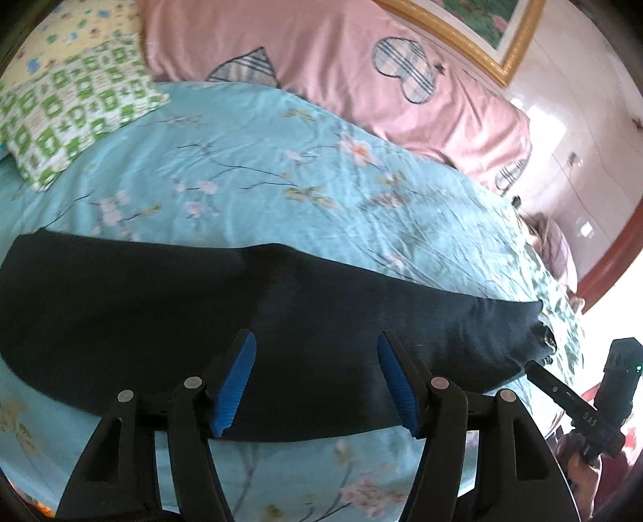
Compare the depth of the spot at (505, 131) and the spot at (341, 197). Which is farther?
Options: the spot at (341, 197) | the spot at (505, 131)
the spot at (505, 131)
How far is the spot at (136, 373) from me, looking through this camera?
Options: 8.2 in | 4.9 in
4.9 in
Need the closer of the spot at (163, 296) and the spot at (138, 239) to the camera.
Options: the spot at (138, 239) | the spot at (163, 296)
the spot at (163, 296)
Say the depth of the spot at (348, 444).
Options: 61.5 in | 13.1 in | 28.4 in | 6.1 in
6.1 in
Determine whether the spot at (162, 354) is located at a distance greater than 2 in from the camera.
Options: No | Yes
Yes
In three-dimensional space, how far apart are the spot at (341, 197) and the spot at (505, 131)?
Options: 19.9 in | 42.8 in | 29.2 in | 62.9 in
29.2 in
